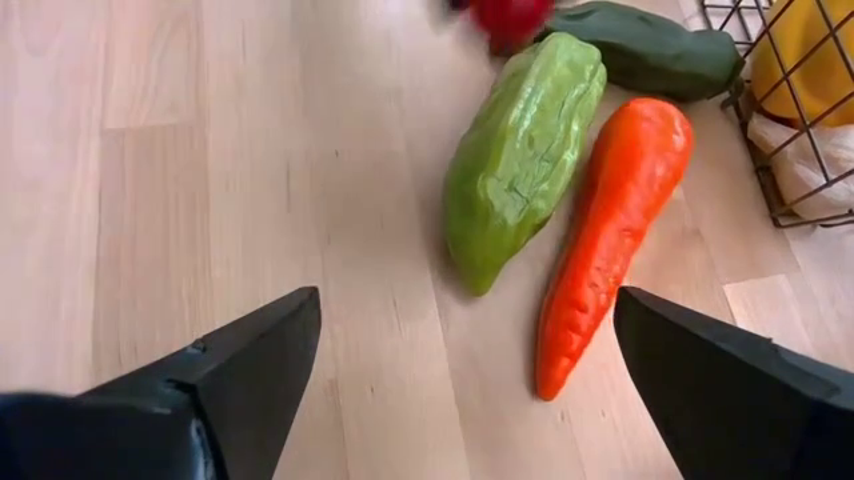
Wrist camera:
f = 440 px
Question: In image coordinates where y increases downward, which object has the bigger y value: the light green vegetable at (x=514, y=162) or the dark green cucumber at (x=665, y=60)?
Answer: The light green vegetable

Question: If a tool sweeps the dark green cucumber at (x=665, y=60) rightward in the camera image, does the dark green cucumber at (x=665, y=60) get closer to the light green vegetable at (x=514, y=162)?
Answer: No

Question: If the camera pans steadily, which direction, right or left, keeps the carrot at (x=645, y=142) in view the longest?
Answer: Right

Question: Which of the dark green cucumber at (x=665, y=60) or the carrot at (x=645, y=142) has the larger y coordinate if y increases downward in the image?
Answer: The carrot

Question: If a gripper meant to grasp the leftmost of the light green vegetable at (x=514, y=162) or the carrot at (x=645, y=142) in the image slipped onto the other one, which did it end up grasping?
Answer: The carrot

